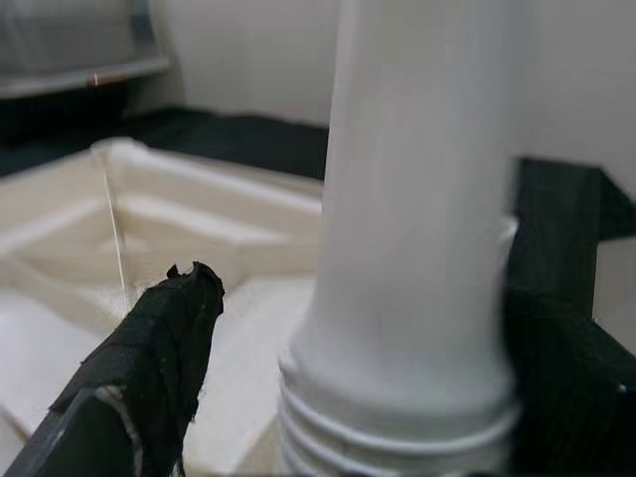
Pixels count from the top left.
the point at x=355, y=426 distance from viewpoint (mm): 65
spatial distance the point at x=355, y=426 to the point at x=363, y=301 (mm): 20
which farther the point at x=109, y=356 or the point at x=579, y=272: point at x=579, y=272
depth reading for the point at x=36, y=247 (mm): 348
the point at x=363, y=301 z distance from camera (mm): 69
